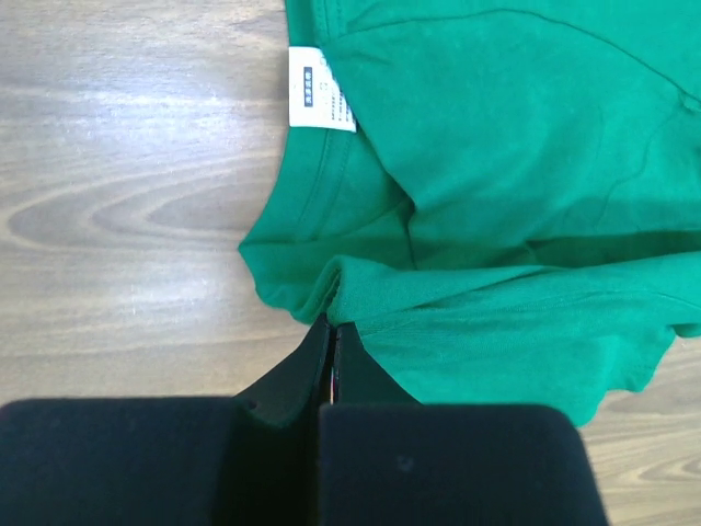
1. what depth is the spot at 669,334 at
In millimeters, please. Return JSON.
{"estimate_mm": 249}
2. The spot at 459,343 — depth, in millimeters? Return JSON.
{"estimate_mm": 209}
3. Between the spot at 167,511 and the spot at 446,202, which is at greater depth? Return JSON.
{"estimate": "spot at 446,202"}
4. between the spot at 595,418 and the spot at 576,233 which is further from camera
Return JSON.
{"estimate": "spot at 595,418"}
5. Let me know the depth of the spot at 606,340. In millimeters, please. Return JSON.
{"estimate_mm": 237}
